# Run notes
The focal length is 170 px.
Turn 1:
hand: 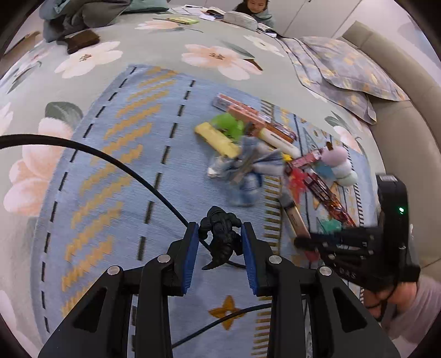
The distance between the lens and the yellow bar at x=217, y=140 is 21.2 centimetres.
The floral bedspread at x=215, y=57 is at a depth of 33.9 centimetres.
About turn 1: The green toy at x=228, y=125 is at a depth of 22.0 centimetres.
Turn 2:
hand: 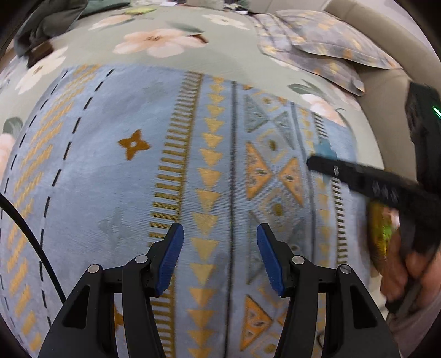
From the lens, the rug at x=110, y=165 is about 16.4 centimetres away.
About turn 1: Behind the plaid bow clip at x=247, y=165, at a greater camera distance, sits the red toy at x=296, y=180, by 4.7 centimetres.
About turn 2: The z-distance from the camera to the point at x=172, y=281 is 14.5 centimetres.
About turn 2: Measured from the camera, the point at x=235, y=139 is 22.3 centimetres away.
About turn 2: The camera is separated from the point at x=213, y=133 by 21.6 centimetres.
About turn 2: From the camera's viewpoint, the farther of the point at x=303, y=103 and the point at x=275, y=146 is the point at x=303, y=103.
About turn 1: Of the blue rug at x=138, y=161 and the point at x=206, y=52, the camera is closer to the blue rug at x=138, y=161.
